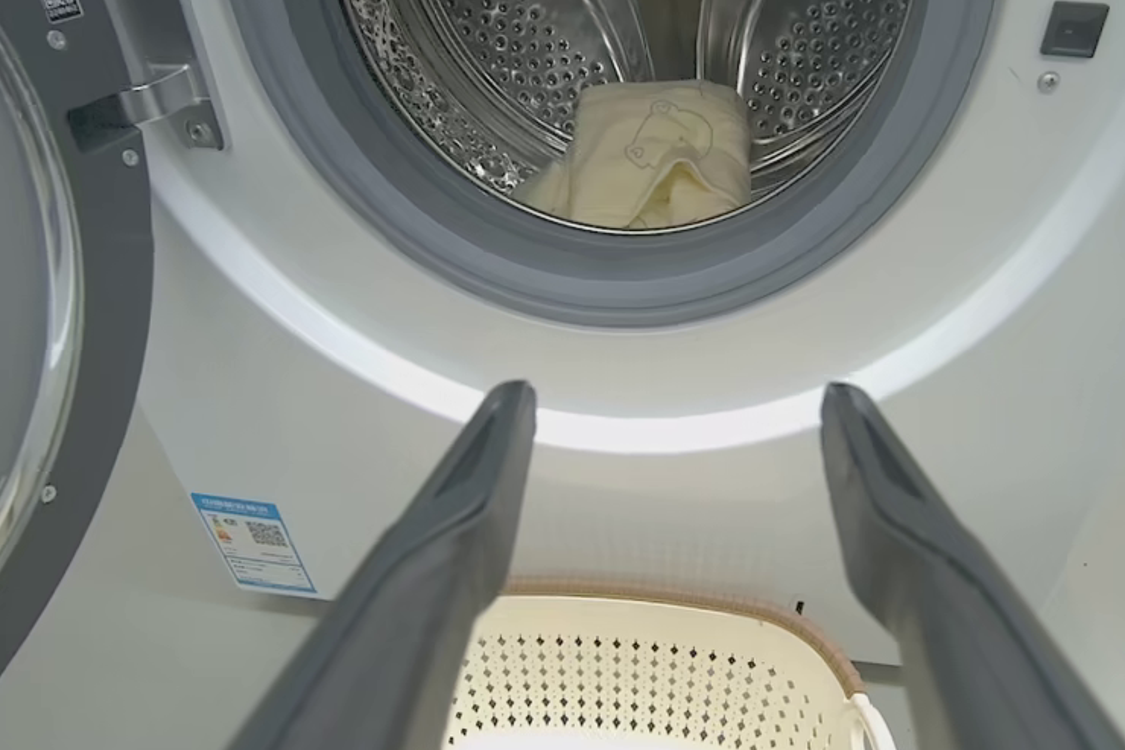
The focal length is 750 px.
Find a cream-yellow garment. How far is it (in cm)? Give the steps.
Position in the image: (654, 174)
Edge pixels: (563, 159), (748, 151)
Apparent size = sqrt((748 - 563)^2 + (159 - 151)^2) = 185 px
True size: about 13.4 cm
Depth = focal length * true size / apparent size = 750 * 13.4 / 185 = 54.3 cm
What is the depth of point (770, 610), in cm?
43.1
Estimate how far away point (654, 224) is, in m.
0.490
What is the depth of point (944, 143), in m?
0.330
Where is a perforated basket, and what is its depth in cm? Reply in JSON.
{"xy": [668, 726], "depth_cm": 49.5}
